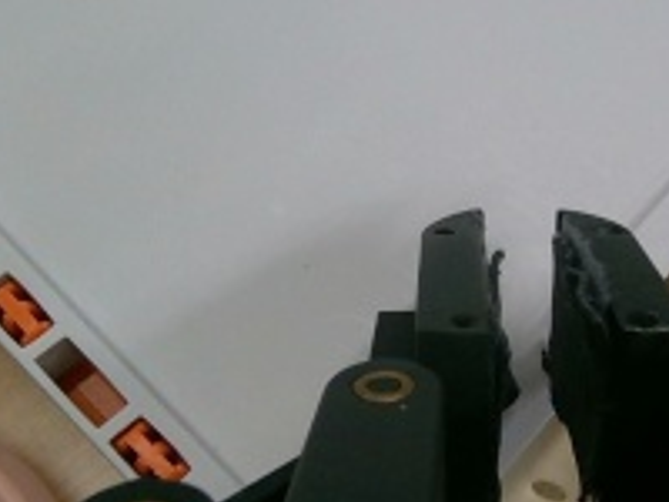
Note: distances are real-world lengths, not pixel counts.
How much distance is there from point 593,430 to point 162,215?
0.076 m

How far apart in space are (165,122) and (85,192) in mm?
18

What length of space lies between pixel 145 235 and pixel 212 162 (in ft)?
0.057

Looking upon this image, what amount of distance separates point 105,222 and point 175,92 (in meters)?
0.028

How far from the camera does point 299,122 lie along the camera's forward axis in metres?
0.132

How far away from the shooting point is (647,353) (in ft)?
0.229

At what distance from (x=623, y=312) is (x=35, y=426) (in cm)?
23.6

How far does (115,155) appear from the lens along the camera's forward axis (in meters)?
0.125

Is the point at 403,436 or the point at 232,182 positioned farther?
the point at 232,182

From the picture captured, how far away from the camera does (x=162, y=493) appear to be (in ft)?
0.208

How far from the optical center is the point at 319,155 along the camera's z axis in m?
0.130

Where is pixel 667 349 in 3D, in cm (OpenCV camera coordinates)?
(3.4, 1.0, 6.9)

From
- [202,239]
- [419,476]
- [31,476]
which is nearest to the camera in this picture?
[419,476]

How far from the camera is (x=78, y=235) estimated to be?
118mm

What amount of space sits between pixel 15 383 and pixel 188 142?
6.92 inches

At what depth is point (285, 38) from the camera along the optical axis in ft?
0.454

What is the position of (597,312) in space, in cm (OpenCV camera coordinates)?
(2.9, 0.7, 7.7)

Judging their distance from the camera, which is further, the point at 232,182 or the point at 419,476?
the point at 232,182

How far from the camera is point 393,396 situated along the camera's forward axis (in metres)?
0.070

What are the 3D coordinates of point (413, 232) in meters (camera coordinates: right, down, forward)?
(0.014, -0.003, 0.126)

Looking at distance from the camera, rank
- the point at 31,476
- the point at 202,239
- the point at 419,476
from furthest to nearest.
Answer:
the point at 31,476 → the point at 202,239 → the point at 419,476

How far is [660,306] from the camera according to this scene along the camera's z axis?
7.3 centimetres
